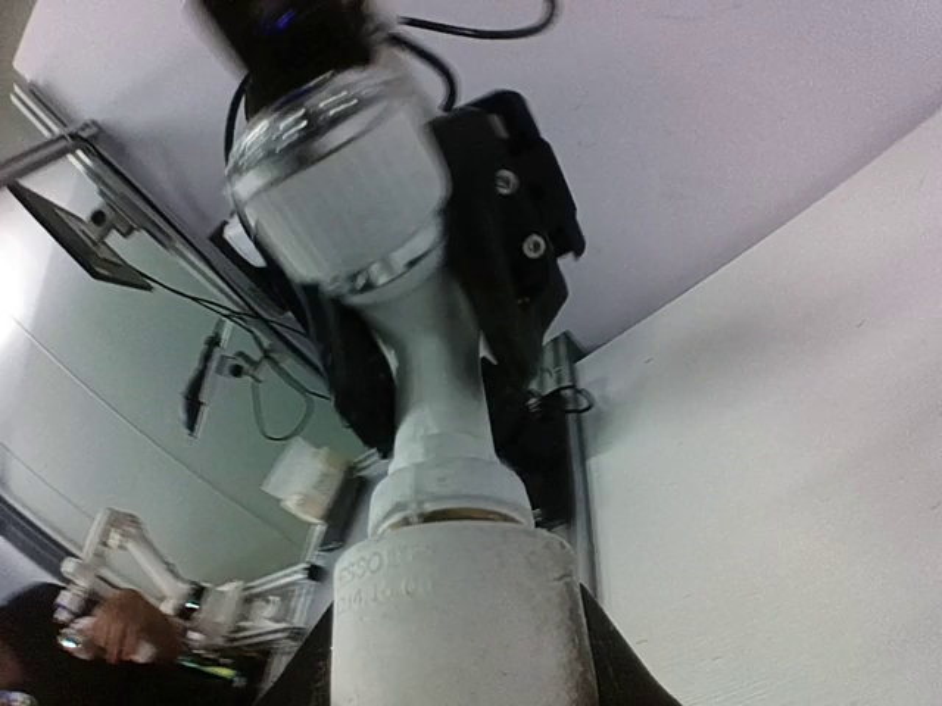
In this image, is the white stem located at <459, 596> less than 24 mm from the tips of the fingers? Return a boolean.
false
